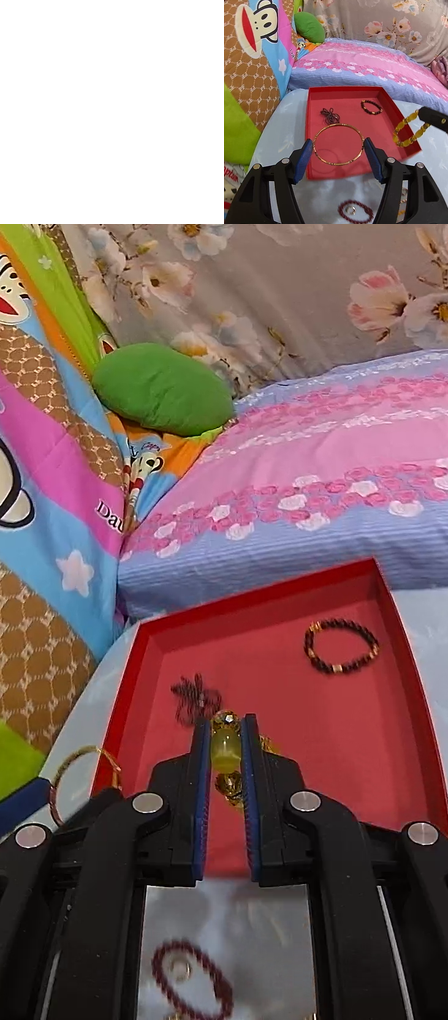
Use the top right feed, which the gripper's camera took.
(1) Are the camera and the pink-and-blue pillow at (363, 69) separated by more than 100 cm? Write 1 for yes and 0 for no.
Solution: 0
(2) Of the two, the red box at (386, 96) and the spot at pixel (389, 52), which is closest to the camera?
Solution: the red box at (386, 96)
